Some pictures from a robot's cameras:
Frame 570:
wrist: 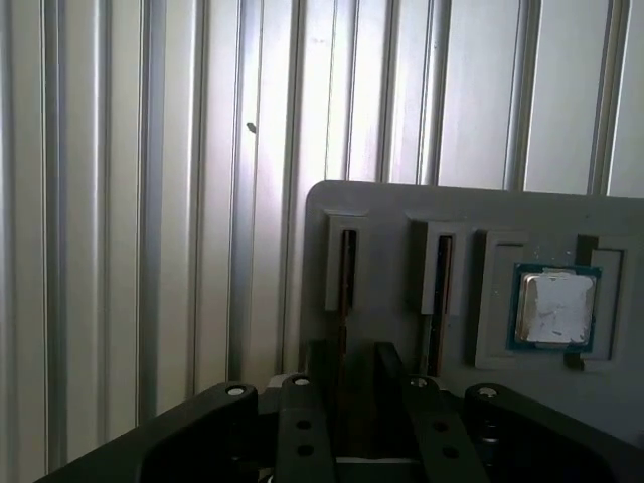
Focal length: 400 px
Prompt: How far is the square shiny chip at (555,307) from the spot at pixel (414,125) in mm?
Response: 96 millimeters

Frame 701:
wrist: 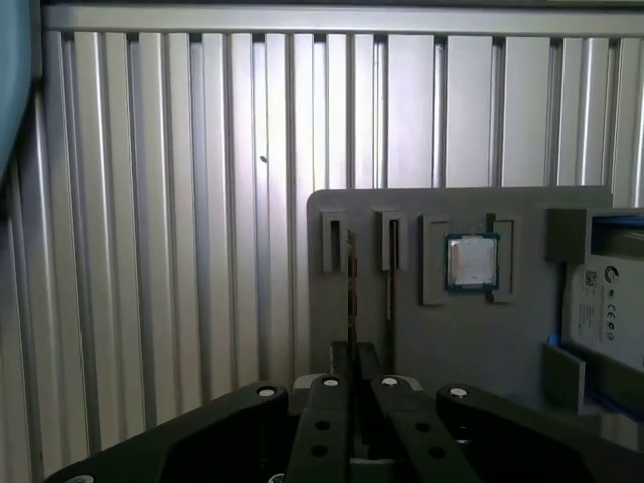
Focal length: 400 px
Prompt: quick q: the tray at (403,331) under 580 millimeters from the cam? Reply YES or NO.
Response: YES

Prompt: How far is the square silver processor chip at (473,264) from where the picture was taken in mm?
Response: 252 millimeters

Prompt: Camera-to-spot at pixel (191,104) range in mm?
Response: 255 millimeters

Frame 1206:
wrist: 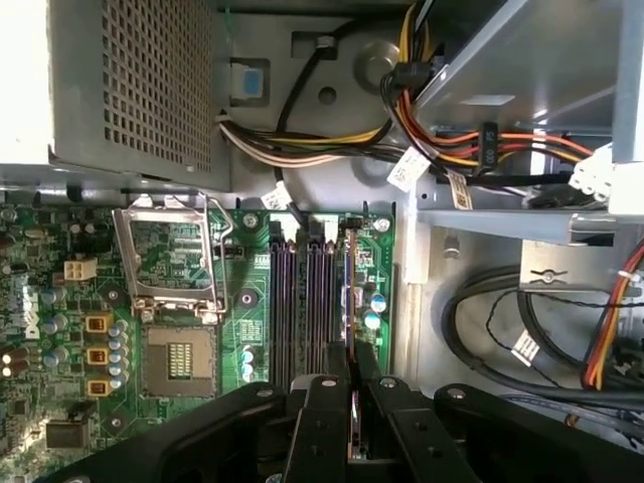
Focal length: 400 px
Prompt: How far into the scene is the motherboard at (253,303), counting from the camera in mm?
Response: 222 millimeters

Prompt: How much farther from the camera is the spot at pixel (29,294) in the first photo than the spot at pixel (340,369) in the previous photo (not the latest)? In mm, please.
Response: 40 millimeters

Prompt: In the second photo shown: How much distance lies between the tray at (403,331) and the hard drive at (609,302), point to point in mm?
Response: 119 millimeters

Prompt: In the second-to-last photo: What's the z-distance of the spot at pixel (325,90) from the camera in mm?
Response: 258 millimeters

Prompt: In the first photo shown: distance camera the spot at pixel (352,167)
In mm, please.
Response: 173 millimeters

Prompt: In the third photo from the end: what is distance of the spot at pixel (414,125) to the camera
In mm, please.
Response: 172 millimeters

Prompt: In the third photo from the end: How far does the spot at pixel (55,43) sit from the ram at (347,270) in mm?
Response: 153 millimeters

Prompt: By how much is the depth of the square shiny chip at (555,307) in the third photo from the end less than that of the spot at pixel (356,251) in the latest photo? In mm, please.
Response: 59 millimeters

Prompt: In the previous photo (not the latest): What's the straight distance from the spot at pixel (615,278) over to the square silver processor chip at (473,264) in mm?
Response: 75 millimeters

